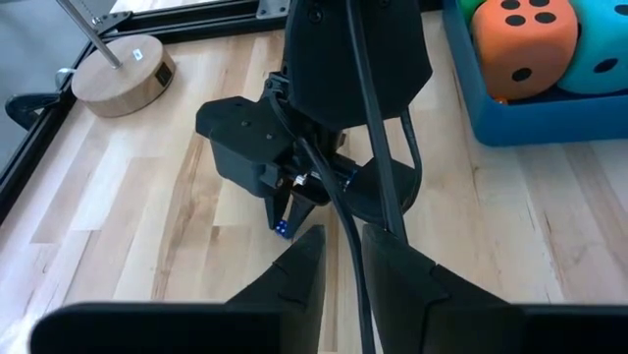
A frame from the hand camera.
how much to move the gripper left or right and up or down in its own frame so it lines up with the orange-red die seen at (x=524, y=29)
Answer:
18.0 centimeters to the right, 8.6 centimeters up
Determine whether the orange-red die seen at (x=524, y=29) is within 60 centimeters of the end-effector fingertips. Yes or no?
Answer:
yes
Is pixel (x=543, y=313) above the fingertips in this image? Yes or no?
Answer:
no
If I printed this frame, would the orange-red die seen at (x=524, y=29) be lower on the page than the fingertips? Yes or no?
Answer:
no
